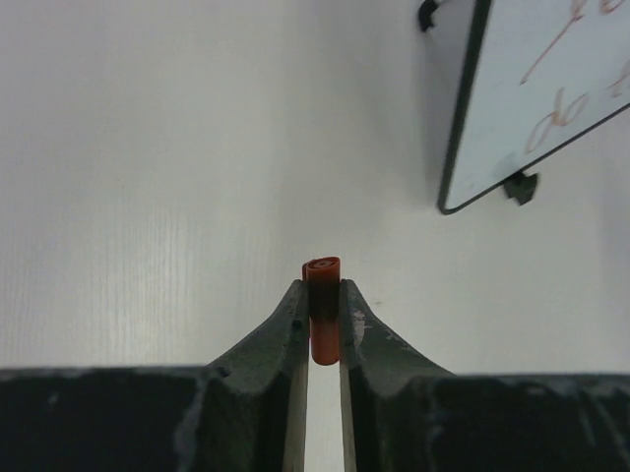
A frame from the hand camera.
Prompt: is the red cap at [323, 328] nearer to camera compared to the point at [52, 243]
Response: yes

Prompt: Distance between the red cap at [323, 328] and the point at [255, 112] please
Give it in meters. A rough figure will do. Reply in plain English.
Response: Straight-line distance, the red cap at [323, 328] to the point at [255, 112]: 0.20 meters.

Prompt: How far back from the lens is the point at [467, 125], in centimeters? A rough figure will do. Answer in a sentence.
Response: The point at [467, 125] appears at a camera distance of 22 centimeters.

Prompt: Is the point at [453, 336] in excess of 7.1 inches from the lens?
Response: yes

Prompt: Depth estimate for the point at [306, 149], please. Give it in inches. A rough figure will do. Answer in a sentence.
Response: The point at [306, 149] has a depth from the camera of 12 inches.

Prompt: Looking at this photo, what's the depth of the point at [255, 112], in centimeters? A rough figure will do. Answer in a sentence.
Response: In this image, the depth of the point at [255, 112] is roughly 30 centimeters.

